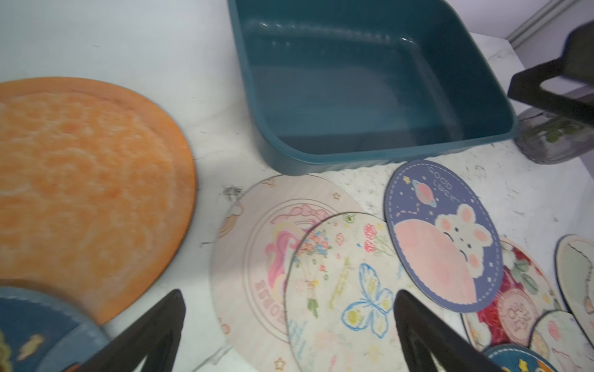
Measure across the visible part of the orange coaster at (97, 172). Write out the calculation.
Real size ≈ 20.0 cm
Edges: (98, 81), (98, 321)
Size in the image = 321 − 81 = 240 px
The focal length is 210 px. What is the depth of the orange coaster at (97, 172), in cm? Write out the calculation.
Distance = focal length × real size / size in the image = 210 × 20.0 / 240 = 17.5 cm
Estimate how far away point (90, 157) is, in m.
0.18
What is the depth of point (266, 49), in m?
0.28
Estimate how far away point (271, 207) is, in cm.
21.7
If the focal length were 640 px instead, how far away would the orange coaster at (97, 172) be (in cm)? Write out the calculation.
Distance = focal length × real size / size in the image = 640 × 20.0 / 240 = 53.3 cm
